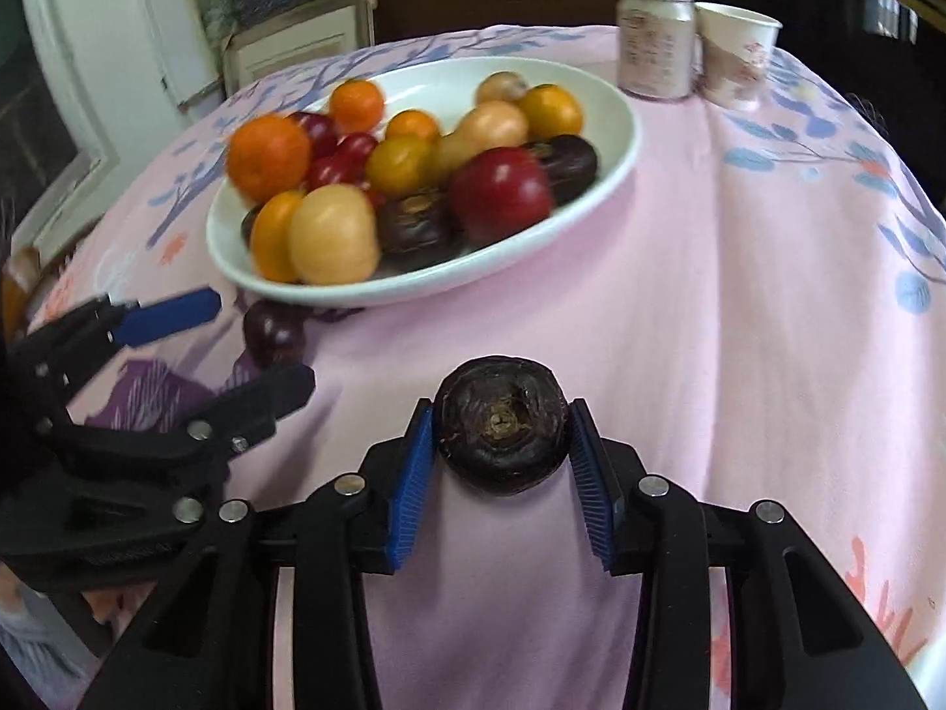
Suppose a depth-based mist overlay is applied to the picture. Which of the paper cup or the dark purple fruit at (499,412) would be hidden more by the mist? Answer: The paper cup.
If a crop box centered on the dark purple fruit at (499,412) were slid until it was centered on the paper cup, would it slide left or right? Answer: Right.
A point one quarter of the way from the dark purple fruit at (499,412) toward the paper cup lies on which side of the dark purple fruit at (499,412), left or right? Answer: Right.
